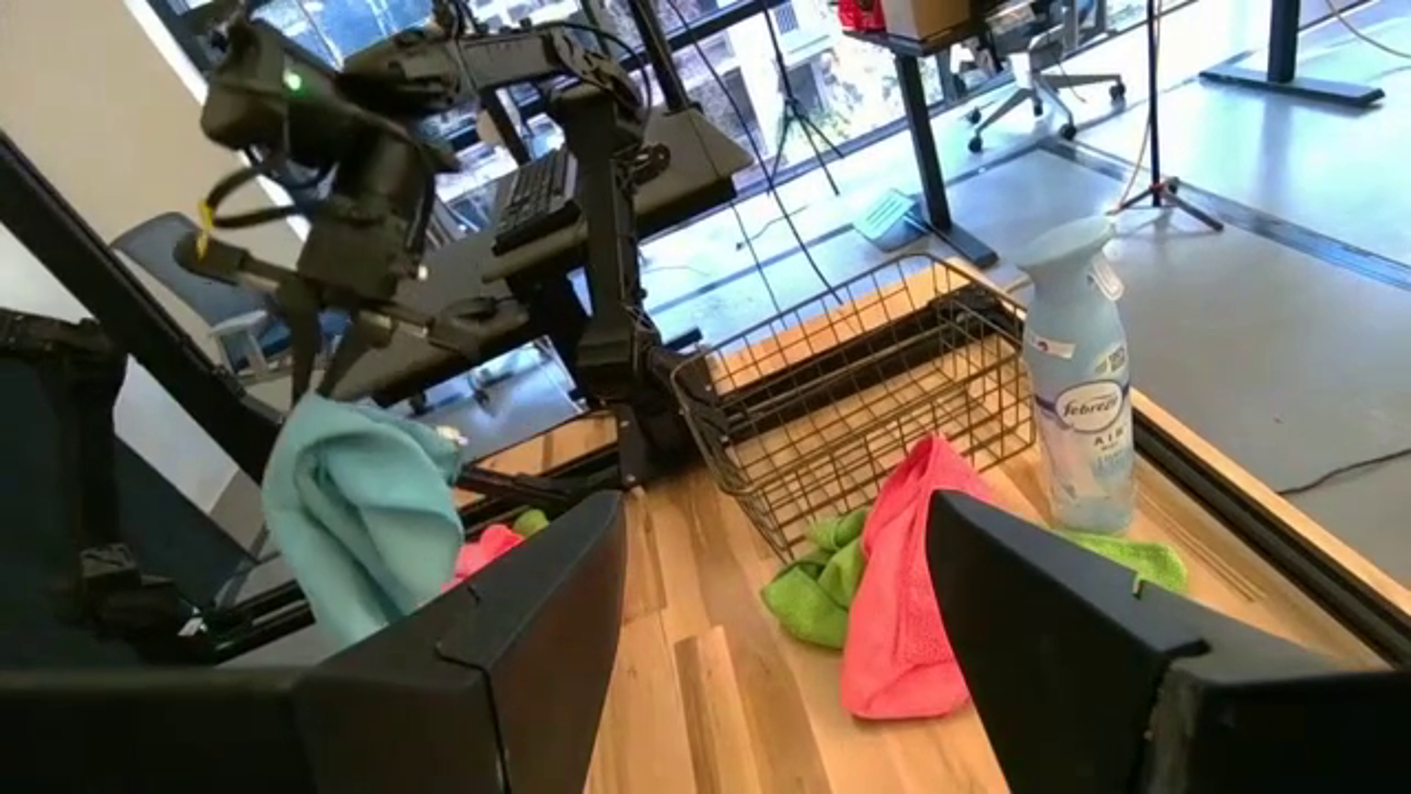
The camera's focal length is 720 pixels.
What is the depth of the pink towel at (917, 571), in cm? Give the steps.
Real size ≈ 19.5 cm
Edges: (900, 717), (934, 437)
Apparent size = √((934 − 900)² + (717 − 437)²) = 282 px
Distance from the camera = focal length × real size ÷ apparent size = 720 × 19.5 ÷ 282 = 49.8 cm
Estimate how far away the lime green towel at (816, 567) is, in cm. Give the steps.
Real size ≈ 9.7 cm
Edges: (797, 636), (829, 521)
Apparent size = √((829 − 797)² + (636 − 521)²) = 119 px
Distance from the camera = focal length × real size ÷ apparent size = 720 × 9.7 ÷ 119 = 58.7 cm
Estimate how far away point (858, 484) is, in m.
0.648
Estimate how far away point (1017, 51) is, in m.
3.161
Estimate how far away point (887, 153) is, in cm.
360.3
